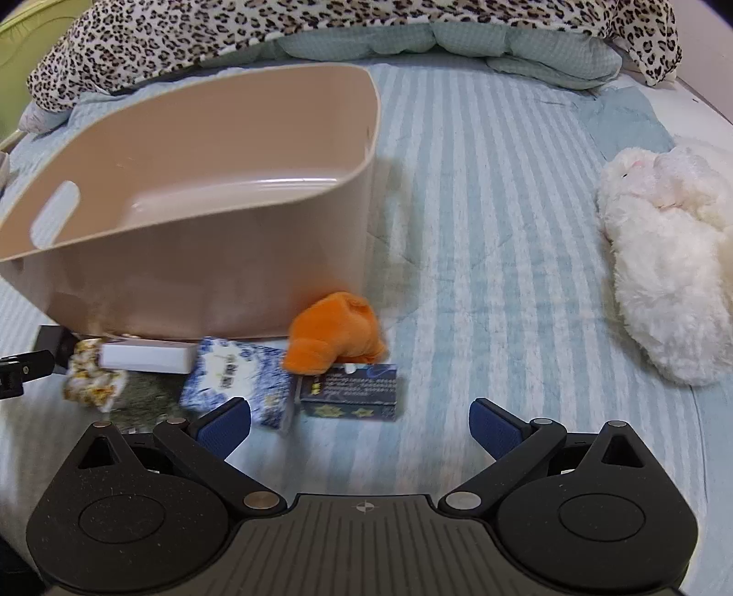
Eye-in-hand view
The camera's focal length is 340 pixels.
Looking through the camera, the floral scrunchie at pixel (92, 380) is about 17.6 cm away.
distance from the dark blue card box at pixel (352, 391) to the white box at pixel (146, 358) is roughly 11.8 cm
The photo places the orange plush at pixel (339, 332) at a depth of 16.7 cm.
In this image, the depth of the dark blue card box at pixel (352, 391) is roughly 17.2 cm.
The z-distance from the camera to the blue-and-white tissue pack at pixel (238, 380) is 17.8 cm.
The camera depth at the spot at (127, 168) is 27.1 cm.
